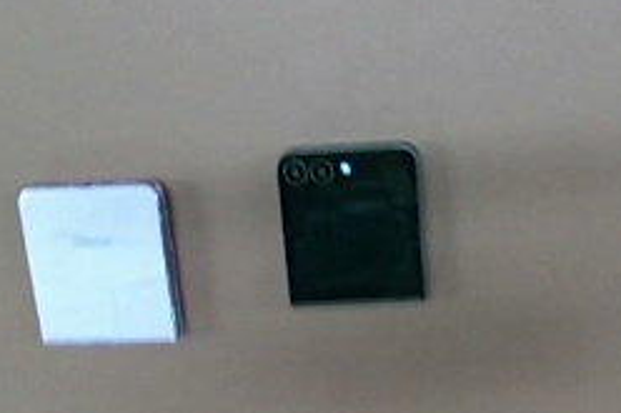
Would the lavender phone located at (103, 264) get closer to the centre if the camera's view shifted left? Answer: yes
With image x growing to the right, if the target is the lavender phone located at (103, 264) and the gripper is at the small black phone located at (354, 221), is the error (target x minus gripper x) positive or negative? Answer: negative
